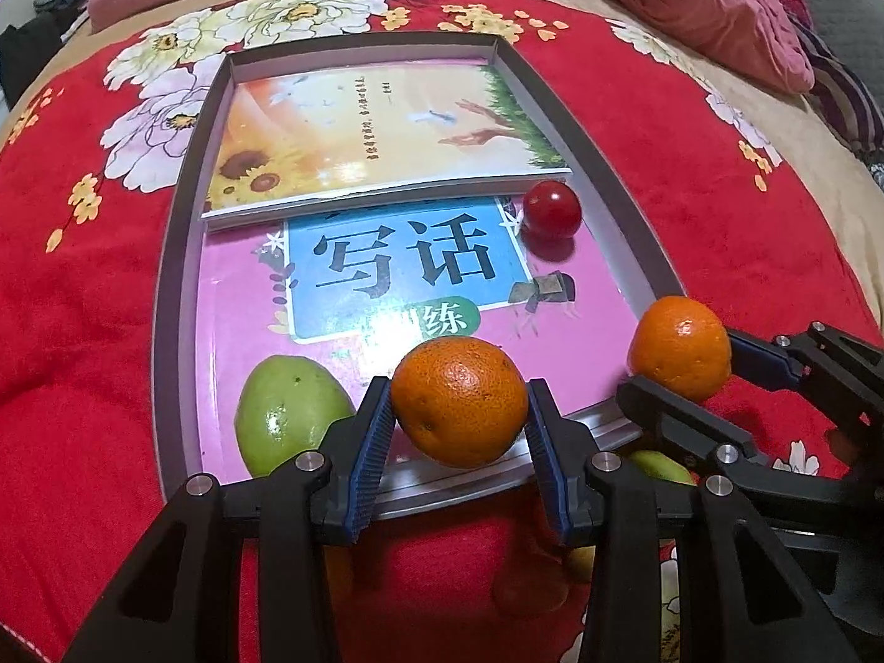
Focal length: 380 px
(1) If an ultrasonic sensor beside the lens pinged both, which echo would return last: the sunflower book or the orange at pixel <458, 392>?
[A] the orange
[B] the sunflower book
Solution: [B]
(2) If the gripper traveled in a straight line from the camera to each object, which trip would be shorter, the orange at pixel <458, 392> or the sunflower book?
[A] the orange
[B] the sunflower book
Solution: [A]
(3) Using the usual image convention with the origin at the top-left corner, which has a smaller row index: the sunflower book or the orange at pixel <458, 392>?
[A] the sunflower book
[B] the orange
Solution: [A]
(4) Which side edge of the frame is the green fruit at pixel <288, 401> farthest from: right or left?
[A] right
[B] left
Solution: [A]
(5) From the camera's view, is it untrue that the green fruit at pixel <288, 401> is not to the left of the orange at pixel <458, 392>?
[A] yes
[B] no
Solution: [A]
